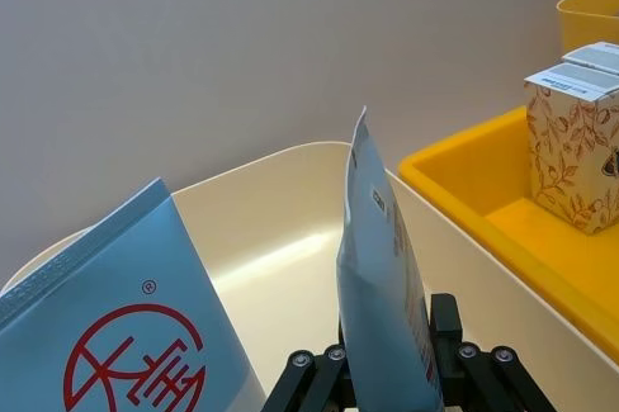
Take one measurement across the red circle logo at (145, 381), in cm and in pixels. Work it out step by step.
Real size ≈ 3.9 cm
Opposite edges: (64, 381), (203, 381)
Size in pixels = 203 − 64 = 139 px
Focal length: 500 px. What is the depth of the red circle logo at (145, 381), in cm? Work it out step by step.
Depth = focal length × real size ÷ size in pixels = 500 × 3.9 ÷ 139 = 14.0 cm
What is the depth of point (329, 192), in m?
0.40
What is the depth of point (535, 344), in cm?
22.0
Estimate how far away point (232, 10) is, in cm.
34.2
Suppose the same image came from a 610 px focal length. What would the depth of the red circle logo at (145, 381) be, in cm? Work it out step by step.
Depth = focal length × real size ÷ size in pixels = 610 × 3.9 ÷ 139 = 17.1 cm
